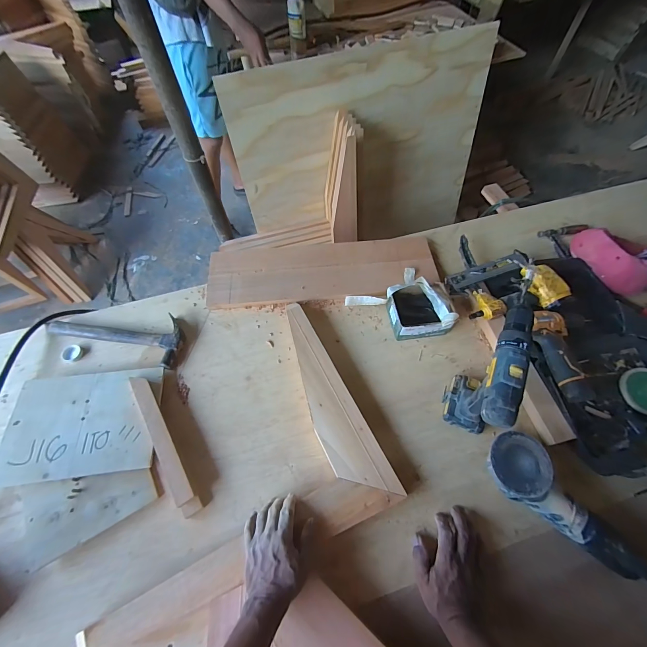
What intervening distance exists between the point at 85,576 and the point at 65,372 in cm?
40.5

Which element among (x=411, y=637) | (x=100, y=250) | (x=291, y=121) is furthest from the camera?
(x=100, y=250)

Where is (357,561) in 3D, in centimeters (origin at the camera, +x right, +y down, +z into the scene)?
(5.8, 41.3, 54.3)

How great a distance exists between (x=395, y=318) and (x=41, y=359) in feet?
2.73

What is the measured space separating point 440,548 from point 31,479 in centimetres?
72.8

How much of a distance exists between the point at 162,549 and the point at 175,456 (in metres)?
0.15

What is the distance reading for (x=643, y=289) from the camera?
75.2cm

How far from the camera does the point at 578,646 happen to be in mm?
504

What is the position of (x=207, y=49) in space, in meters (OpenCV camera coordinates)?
(-0.462, -1.090, 1.248)

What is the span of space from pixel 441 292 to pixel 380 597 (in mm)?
599

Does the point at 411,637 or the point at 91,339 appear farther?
the point at 91,339

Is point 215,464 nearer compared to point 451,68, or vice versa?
point 215,464

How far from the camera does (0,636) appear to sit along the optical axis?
491mm

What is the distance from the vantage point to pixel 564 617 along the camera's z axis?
1.722ft

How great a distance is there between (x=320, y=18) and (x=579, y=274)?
1504 mm

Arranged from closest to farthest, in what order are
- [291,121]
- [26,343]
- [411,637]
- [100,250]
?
[411,637], [26,343], [291,121], [100,250]

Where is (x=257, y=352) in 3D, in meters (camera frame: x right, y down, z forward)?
(-0.153, 0.067, 0.728)

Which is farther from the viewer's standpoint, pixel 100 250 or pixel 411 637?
pixel 100 250

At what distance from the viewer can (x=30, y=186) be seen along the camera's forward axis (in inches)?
62.52

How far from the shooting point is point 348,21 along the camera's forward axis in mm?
1382

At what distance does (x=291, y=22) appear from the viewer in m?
1.13

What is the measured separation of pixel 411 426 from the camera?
2.115 feet

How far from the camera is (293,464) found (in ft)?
2.02
